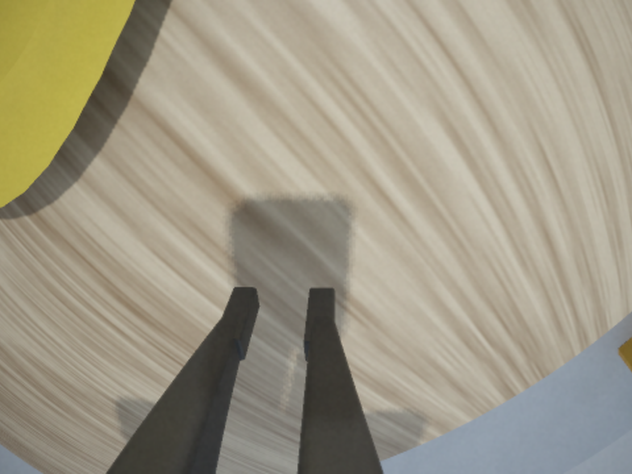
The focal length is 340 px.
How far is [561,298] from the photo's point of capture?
11.6cm

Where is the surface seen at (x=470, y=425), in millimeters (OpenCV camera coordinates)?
(811, 1021, 1487)

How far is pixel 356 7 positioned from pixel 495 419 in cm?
200.0

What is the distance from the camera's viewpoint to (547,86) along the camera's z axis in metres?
0.077

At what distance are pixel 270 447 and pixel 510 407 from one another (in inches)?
71.27

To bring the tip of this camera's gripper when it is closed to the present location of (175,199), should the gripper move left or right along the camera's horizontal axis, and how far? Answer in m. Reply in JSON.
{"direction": "left", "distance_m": 0.033}

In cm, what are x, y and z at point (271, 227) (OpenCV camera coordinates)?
(-1.3, -0.3, 10.1)

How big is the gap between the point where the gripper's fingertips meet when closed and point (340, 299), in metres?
0.025

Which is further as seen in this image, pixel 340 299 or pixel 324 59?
pixel 340 299

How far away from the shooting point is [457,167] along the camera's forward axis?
0.091 metres

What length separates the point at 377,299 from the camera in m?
0.114

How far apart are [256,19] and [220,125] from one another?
0.099 feet

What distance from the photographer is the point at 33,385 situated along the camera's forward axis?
158 millimetres

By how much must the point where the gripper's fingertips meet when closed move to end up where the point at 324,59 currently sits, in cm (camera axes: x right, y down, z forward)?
(1.1, -6.2, -1.9)

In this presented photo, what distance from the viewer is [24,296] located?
119 millimetres

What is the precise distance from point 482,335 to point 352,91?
10.8 centimetres

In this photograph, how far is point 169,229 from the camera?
0.333 ft

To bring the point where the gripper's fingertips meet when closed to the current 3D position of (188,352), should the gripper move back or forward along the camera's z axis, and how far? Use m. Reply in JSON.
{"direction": "forward", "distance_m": 0.032}

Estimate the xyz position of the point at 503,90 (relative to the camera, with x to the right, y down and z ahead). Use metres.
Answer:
(0.052, -0.042, 0.079)

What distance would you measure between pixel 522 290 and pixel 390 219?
0.065 metres

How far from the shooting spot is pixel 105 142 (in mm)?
87

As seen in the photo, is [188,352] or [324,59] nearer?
[324,59]

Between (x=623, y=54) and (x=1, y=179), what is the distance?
0.690ft

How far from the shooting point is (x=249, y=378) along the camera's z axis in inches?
5.36
